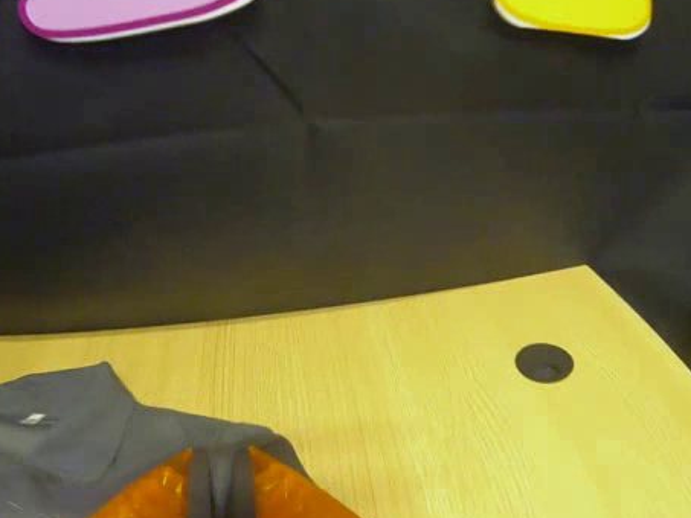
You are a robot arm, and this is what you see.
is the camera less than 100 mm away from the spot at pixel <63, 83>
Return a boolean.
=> False
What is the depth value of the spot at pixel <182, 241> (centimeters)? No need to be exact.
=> 38 cm.
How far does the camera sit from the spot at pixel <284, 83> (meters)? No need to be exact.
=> About 0.30 m from the camera.
